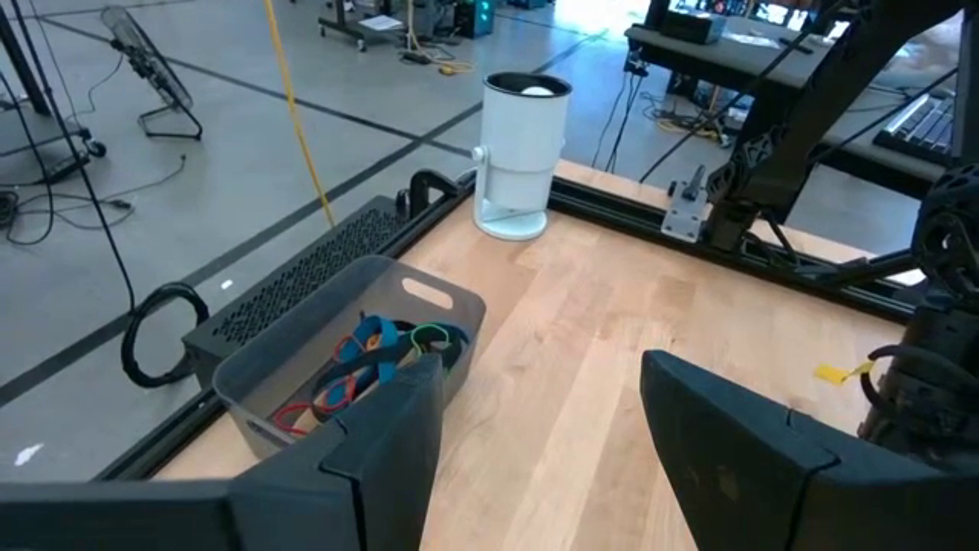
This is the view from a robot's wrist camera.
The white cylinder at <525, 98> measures 99 millimetres across.
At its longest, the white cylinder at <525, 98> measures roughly 167 millimetres.
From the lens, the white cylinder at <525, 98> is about 552 millimetres away.
